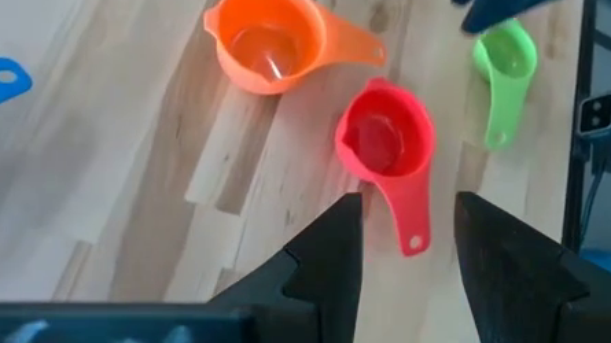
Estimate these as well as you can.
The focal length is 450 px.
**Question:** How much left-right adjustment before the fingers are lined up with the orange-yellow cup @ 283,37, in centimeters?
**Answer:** With respect to the gripper tips, the lateral displacement of the orange-yellow cup @ 283,37 is 9.2 centimeters left.

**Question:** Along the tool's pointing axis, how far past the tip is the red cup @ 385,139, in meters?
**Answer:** Projected onto the approach axis, the distance from the fingertips to the red cup @ 385,139 comes to 0.290 meters.

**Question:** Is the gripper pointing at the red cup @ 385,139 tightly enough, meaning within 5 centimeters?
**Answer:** No

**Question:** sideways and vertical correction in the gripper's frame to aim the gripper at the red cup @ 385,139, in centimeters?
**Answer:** The in-plane displacement from the gripper axis to the red cup @ 385,139 amounts to 0.1 centimeters left and 8.7 centimeters down.

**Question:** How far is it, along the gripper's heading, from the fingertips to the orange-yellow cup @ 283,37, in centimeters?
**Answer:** Measured along the approach axis, the fingertips are short of the orange-yellow cup @ 283,37 by 31.0 centimeters.

